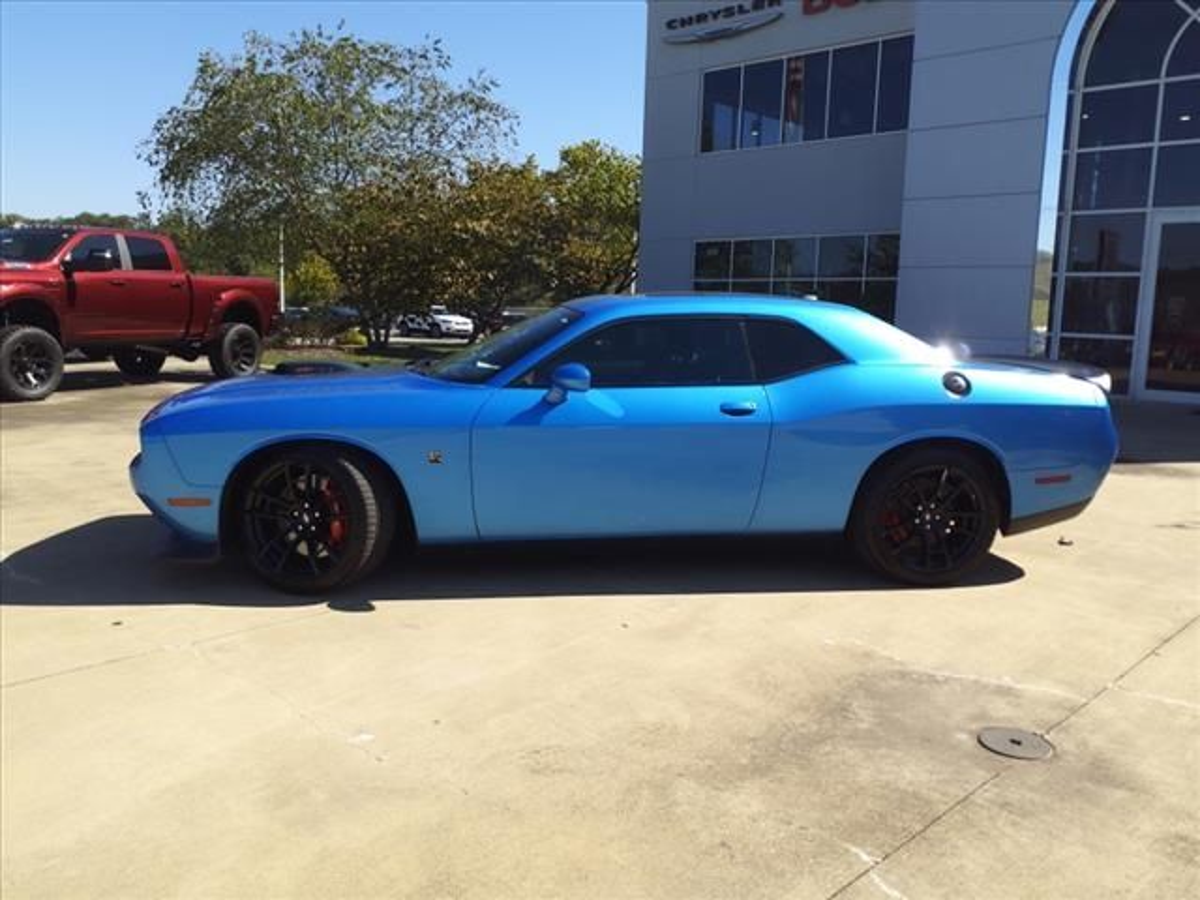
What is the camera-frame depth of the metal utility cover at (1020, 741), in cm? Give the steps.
Edges: (976, 738), (1054, 749)
Physical size across the line of sight ≈ 26.5 cm
Size in the image = √((1054 - 976)² + (749 - 738)²) = 79 px
Focal length ≈ 970 px
Distance from the camera = focal length · physical size / size in the image = 970 · 26.5 / 79 = 325.4 cm
